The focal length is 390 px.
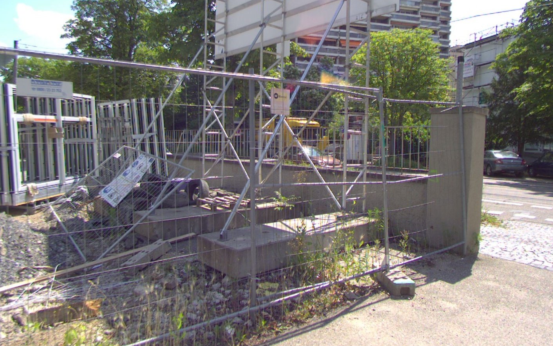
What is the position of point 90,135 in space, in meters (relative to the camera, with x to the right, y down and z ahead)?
(-4.82, -0.94, 9.89)

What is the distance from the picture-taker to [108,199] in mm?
6647

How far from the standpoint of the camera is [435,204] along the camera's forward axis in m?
5.60

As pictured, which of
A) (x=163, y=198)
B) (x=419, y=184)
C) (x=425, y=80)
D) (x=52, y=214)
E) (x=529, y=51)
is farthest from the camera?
(x=425, y=80)

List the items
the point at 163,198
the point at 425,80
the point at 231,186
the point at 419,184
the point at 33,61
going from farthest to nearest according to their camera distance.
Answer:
the point at 33,61
the point at 425,80
the point at 231,186
the point at 419,184
the point at 163,198

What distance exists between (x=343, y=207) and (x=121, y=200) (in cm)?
380

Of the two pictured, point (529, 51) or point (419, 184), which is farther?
point (529, 51)

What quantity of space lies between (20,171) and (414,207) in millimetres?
7271

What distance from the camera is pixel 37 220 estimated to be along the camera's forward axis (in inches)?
281

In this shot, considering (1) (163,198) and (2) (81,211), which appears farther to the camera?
(2) (81,211)

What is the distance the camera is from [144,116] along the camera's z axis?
384 inches

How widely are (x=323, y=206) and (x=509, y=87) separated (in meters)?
24.5

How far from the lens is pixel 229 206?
6598 mm

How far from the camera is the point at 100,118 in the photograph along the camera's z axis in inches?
444

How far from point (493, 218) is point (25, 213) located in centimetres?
1001

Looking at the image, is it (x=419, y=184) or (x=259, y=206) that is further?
(x=259, y=206)

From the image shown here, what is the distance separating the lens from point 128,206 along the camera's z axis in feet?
20.0

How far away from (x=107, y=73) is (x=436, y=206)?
23482 millimetres

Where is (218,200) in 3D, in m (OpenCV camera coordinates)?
(-0.99, 0.45, 6.57)

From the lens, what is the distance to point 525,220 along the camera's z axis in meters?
9.35

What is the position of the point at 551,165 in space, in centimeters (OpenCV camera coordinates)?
(1463, -41, 2120)

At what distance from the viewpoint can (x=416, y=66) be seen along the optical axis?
30.6m

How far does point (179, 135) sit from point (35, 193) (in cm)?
454
